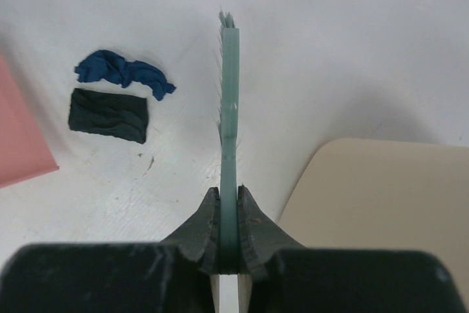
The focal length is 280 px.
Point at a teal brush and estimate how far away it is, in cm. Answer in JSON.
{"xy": [229, 98], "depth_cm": 12.9}
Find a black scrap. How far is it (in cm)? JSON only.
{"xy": [109, 115], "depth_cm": 31.7}
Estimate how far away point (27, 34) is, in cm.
29.9
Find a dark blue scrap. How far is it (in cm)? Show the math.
Pixel: (125, 69)
Endpoints: (79, 62), (172, 84)
Span in the image = sqrt((172 - 79)^2 + (84 - 62)^2) = 96 px
Physical span: about 10.1 cm
Depth = focal length * physical span / span in the image = 280 * 10.1 / 96 = 29.5 cm
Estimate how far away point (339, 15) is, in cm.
34.2
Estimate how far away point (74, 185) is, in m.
0.332
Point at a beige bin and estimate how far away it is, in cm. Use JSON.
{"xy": [412, 216], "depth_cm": 20.8}
